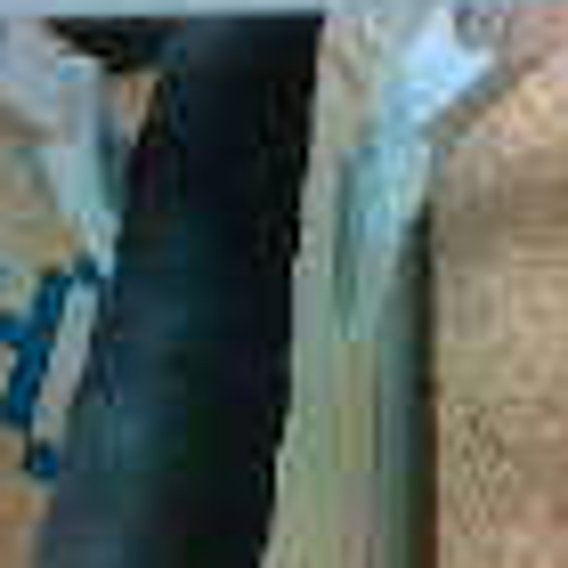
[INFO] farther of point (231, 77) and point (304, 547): Point (304, 547).
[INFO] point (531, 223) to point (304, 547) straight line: 5.2 inches.
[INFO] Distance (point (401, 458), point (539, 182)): 4.1 inches.
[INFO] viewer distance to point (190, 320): 4.7 inches.
